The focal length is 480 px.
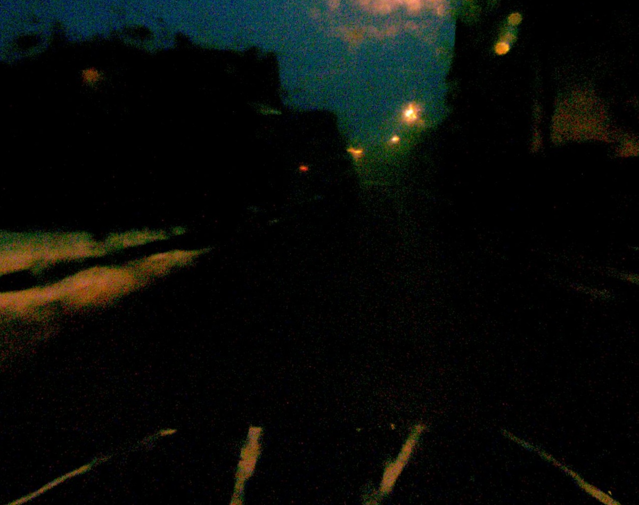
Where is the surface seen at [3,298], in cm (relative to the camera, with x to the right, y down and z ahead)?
(-426, 61, 602)

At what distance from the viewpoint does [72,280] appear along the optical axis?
23.3 feet

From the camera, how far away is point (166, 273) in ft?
27.6

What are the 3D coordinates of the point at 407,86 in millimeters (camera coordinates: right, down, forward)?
(272, -565, 1621)

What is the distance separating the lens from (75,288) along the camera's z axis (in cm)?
624

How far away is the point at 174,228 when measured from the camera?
47.8 ft

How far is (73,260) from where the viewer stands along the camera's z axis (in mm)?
8512

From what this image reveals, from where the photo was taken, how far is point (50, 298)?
588 centimetres

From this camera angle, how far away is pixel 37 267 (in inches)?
297

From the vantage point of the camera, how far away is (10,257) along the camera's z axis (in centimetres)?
800

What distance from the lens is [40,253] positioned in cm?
879
